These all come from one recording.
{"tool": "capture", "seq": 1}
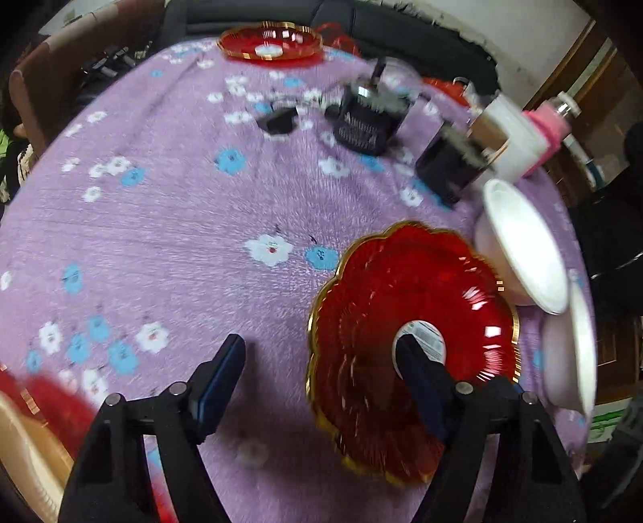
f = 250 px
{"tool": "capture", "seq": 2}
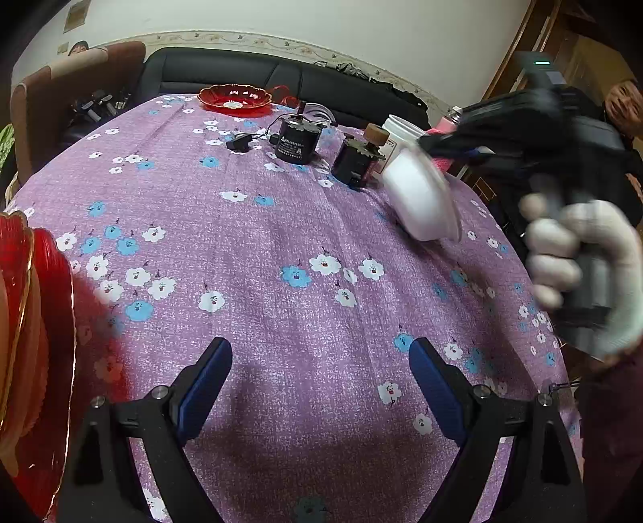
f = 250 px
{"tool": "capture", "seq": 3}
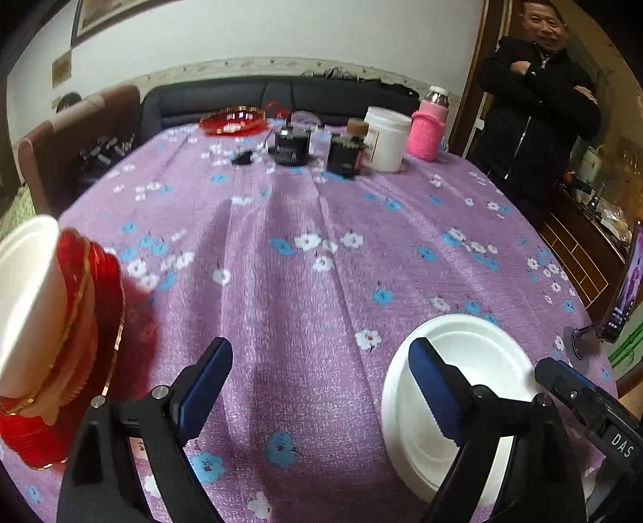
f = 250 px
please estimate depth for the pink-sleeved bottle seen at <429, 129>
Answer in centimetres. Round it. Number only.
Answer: 45
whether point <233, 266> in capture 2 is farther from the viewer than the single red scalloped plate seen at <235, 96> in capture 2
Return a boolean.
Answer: false
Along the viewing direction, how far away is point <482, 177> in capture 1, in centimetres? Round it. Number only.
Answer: 22
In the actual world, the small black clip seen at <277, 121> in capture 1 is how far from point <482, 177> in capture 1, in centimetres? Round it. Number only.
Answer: 23
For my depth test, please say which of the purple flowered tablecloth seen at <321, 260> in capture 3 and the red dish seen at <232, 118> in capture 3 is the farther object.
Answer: red dish
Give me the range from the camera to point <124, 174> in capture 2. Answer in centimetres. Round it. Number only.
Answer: 20
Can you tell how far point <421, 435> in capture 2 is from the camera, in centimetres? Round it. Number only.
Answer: 14
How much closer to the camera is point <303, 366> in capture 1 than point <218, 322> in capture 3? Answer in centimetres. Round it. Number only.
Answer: 5
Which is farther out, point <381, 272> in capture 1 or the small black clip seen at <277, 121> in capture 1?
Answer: small black clip seen at <277, 121> in capture 1
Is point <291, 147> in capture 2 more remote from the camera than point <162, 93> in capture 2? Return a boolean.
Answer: false
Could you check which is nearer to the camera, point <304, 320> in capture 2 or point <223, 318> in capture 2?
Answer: point <223, 318> in capture 2
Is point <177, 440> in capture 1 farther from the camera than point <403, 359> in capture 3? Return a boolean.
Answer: false
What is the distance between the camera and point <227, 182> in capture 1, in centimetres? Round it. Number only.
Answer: 16
